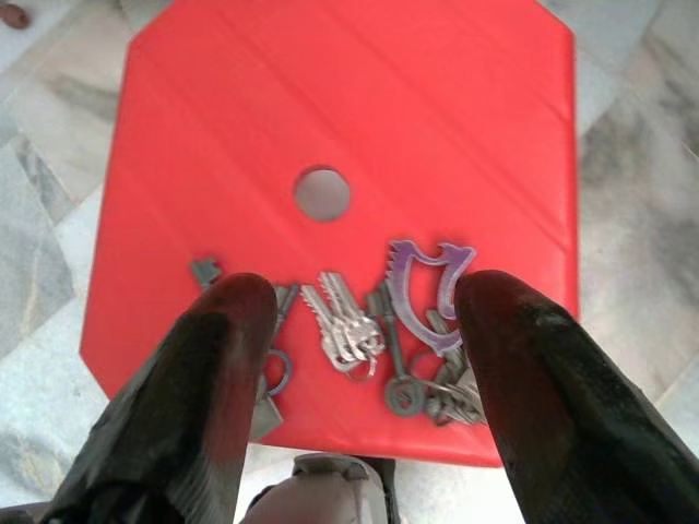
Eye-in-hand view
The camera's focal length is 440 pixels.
What's the camera's distance to the surface at (301, 298)? Tell me briefly.
=> The surface at (301, 298) sits 0.227 m from the camera.
Give me the depth of the purple shield-shaped fob. Tell me briefly.
=> The purple shield-shaped fob sits 0.222 m from the camera.
am i right that the surface at (30, 408) is further from camera than the surface at (365, 366)
=> Yes.
